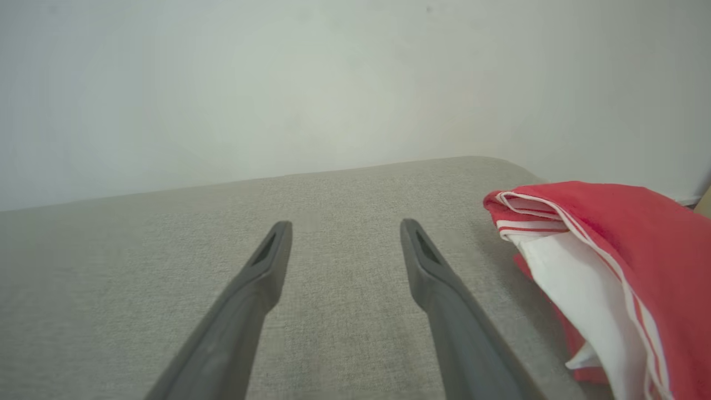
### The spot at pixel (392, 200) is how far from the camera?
Approximately 311 mm.

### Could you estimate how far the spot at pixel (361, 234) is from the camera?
I'd estimate 257 mm.

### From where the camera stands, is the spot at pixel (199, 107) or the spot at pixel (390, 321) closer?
The spot at pixel (390, 321) is closest.

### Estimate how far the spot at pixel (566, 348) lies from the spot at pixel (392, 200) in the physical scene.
Estimated: 199 mm.

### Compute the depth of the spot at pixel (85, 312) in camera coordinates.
Somewhere near 190 mm.

